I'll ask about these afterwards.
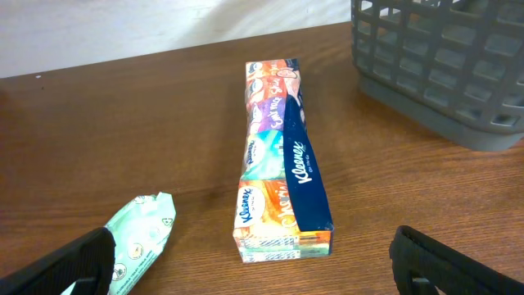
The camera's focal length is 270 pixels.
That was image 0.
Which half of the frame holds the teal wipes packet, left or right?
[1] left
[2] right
[1] left
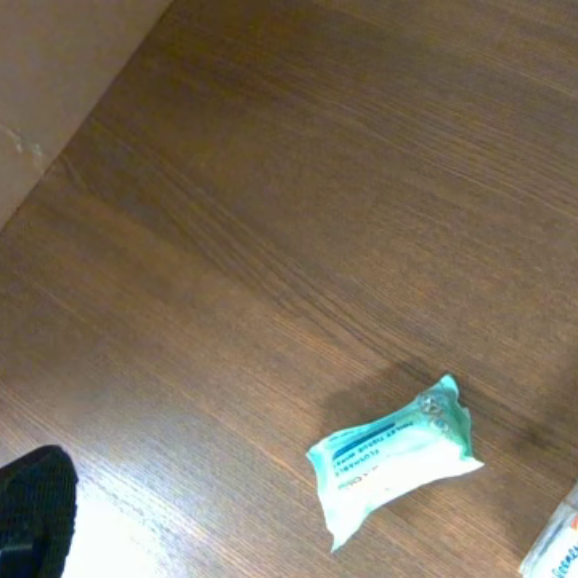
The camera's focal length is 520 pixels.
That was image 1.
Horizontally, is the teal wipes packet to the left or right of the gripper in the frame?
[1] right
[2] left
[1] right
